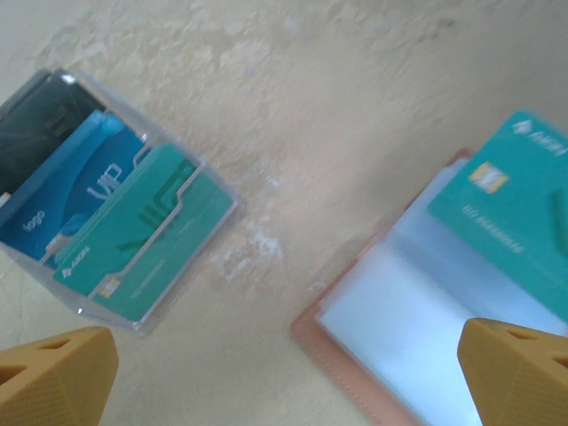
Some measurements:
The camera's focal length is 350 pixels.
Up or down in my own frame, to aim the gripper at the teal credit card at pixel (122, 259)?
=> down
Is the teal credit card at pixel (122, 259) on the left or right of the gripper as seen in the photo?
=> left
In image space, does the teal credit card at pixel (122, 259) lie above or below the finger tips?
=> above
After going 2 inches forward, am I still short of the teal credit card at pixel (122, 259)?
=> yes
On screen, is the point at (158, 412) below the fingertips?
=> yes
